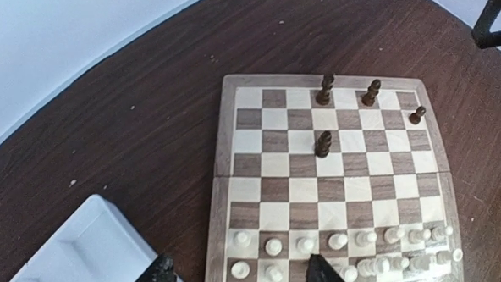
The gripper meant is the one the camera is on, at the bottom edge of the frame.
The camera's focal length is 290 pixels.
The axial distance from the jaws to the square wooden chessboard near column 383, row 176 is 7.0 in.
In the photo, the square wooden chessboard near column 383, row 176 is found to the right of the gripper.
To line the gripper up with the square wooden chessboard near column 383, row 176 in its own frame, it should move 6.4 in right and 3.5 in down.
